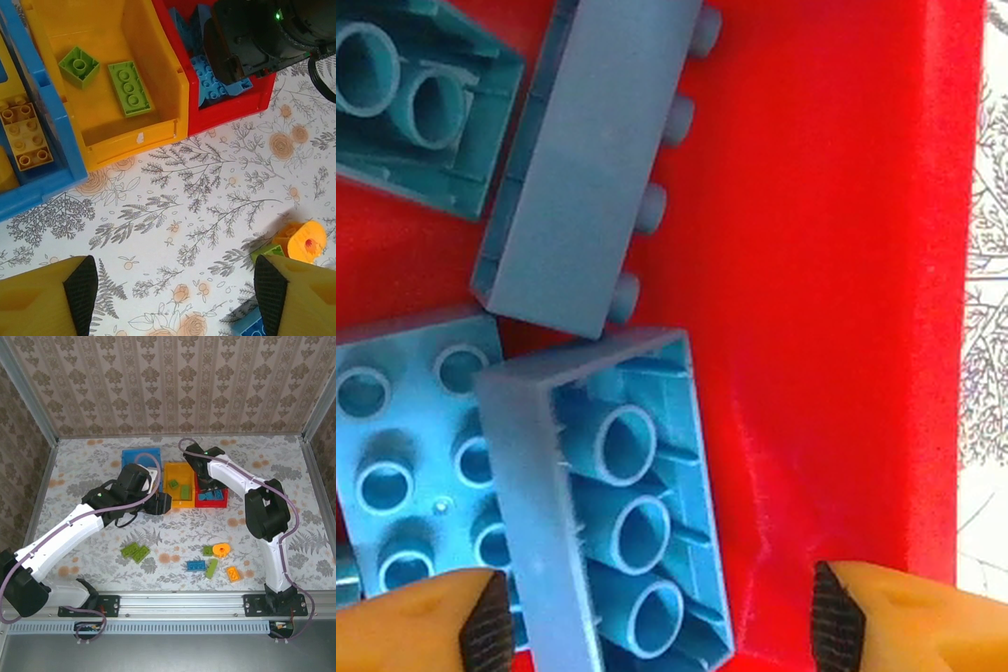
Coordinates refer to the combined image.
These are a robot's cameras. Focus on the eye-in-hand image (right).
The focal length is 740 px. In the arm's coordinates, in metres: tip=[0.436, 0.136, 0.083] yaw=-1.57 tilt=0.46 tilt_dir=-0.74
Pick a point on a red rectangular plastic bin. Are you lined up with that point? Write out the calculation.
Red rectangular plastic bin: pixel (856, 150)
Where the gripper would land: (611, 530)
Error right in the image ≈ 0.029 m
Error up in the image ≈ 0.057 m
Image right, in the arm's axes = (cos(yaw), sin(yaw)) = (cos(-1.57), sin(-1.57)) = (0.001, -1.000)
Image up, in the arm's axes = (-sin(yaw), cos(yaw)) = (1.000, 0.001)
Move = error right × image right + error up × image up = 0.029 × (0.001, -1.000) + 0.057 × (1.000, 0.001) = (0.057, -0.029) m
Goal = tip + move = (0.436, 0.136) + (0.057, -0.029) = (0.493, 0.107) m
Length of the move = √(0.057² + (-0.029)²) = 0.064 m
Lined up (within 0.02 m)? 0.064 ≥ 0.02, so no
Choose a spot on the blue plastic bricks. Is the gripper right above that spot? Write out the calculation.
Blue plastic bricks: pixel (591, 130)
Where the gripper would land: (611, 530)
Error right in the image ≈ 0.000 m
Error up in the image ≈ 0.063 m
Image right, in the arm's axes = (cos(yaw), sin(yaw)) = (cos(-1.57), sin(-1.57)) = (0.001, -1.000)
Image up, in the arm's axes = (-sin(yaw), cos(yaw)) = (1.000, 0.001)
Move = error right × image right + error up × image up = 0.000 × (0.001, -1.000) + 0.063 × (1.000, 0.001) = (0.063, 0.000) m
Goal = tip + move = (0.436, 0.136) + (0.063, 0.000) = (0.499, 0.136) m
Length of the move = √(0.063² + 0.000²) = 0.063 m
Lined up (within 0.02 m)? 0.063 ≥ 0.02, so no
